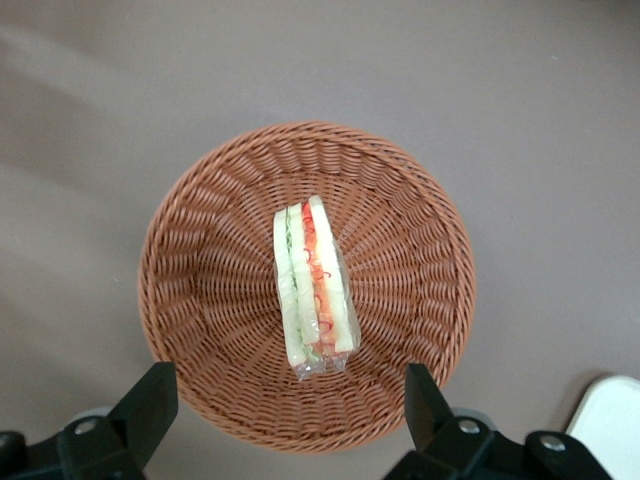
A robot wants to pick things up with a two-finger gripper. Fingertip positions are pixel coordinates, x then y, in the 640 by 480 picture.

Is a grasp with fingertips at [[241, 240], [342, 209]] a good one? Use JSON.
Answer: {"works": false, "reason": "slips"}

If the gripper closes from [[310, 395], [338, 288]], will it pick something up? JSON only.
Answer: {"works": false, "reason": "slips"}

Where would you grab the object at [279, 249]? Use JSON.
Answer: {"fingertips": [[254, 294], [366, 266]]}

